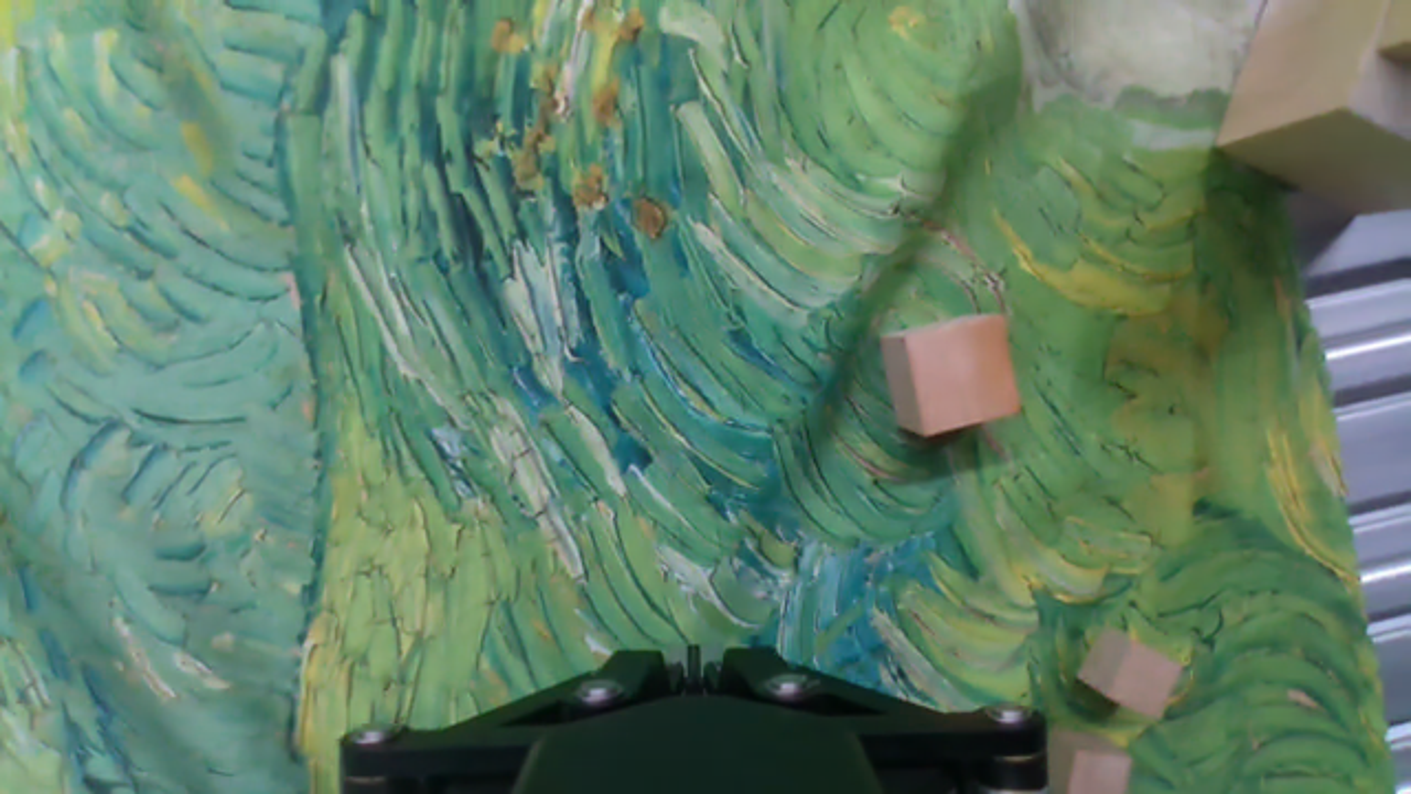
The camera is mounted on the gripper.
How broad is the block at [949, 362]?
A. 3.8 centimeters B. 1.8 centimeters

A. 3.8 centimeters

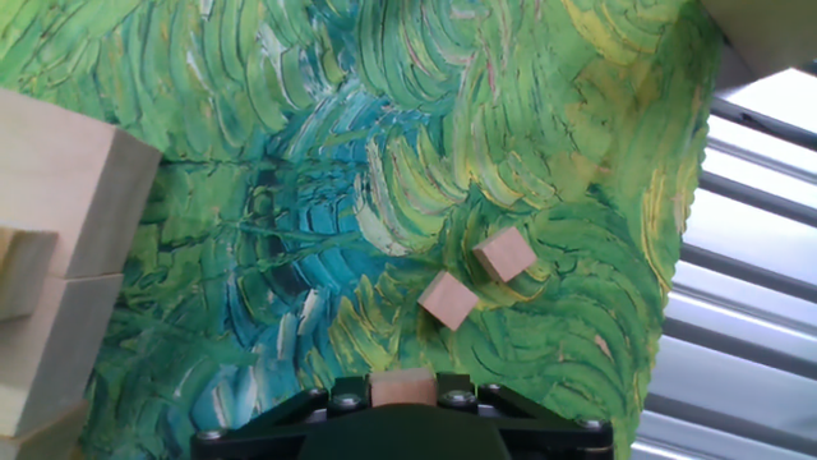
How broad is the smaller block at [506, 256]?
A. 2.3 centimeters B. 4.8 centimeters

A. 2.3 centimeters

